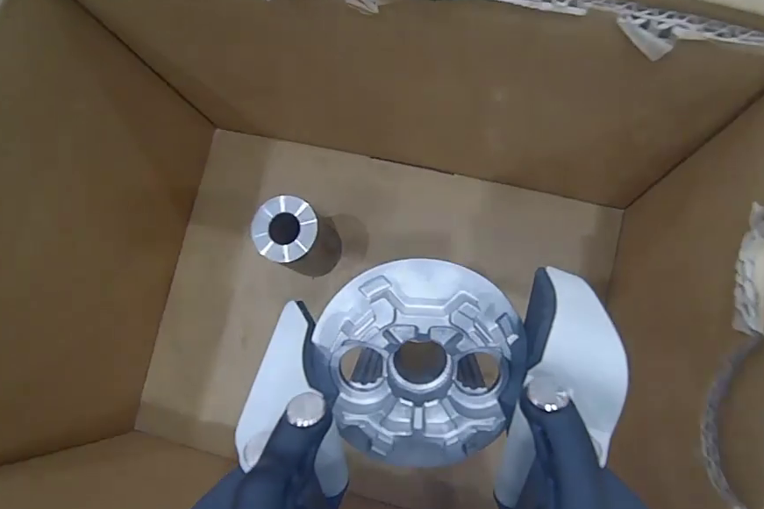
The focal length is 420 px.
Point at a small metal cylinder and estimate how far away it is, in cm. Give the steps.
Pixel: (293, 236)
Opposite edges: (283, 264), (312, 207)
Apparent size = √((312 − 283)² + (264 − 207)²) = 64 px
Actual size ≈ 3.5 cm
Depth = focal length × actual size ÷ apparent size = 420 × 3.5 ÷ 64 = 23.0 cm
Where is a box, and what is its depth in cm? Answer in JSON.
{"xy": [581, 79], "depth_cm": 16.2}
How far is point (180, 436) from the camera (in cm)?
28.0
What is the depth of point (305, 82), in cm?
21.4
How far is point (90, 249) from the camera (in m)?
0.23
